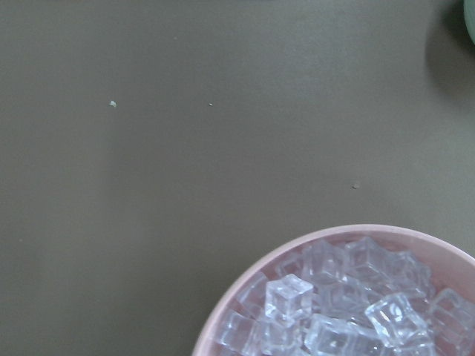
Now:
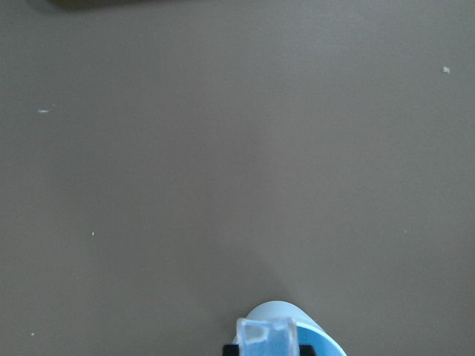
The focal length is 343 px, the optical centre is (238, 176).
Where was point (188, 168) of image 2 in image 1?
out of view
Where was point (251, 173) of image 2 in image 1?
out of view
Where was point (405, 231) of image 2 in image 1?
[23, 239]
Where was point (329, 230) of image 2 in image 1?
out of view
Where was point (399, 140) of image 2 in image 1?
[48, 155]
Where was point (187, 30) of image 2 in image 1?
out of view
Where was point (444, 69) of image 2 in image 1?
[112, 103]
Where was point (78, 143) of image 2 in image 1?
out of view
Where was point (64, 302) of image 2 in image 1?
out of view
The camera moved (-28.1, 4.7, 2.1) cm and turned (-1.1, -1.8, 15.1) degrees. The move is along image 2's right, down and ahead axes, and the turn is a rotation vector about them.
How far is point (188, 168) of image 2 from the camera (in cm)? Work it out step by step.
Same point in image 1: out of view, so can't triangulate
Depth ≈ 28.1 cm
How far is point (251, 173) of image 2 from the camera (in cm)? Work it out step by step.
Same point in image 1: out of view, so can't triangulate
Depth ≈ 27.8 cm
